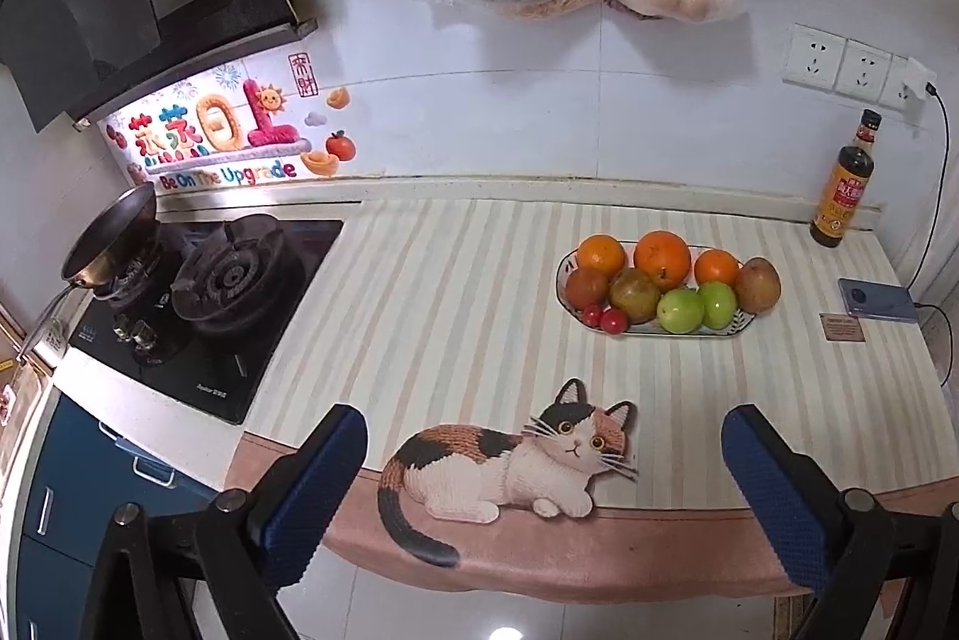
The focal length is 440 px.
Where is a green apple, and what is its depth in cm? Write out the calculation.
Pixel: (682, 308)
Endpoints: (680, 288), (680, 333)
Span in the image = 333 - 288 = 45 px
Physical span ≈ 5.3 cm
Depth = focal length × physical span / span in the image = 440 × 5.3 / 45 = 51.8 cm
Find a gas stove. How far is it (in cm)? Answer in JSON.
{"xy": [193, 318], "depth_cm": 52.3}
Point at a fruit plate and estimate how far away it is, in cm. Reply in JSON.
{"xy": [741, 321], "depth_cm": 51.6}
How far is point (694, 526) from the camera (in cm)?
37.3
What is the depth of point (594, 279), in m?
0.524
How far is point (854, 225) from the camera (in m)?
0.653
